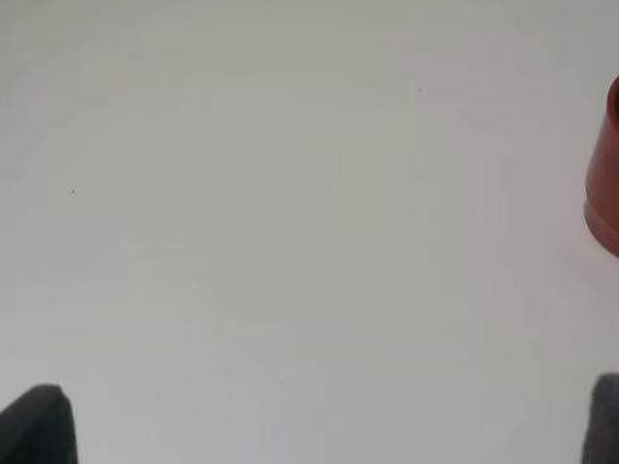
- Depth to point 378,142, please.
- It's about 20.1 in away.
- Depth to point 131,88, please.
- It's about 22.2 in away.
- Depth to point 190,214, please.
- It's about 19.1 in away.
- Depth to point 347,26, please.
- It's about 23.1 in away.
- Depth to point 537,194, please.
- It's about 18.8 in away.
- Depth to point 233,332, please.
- It's about 16.9 in away.
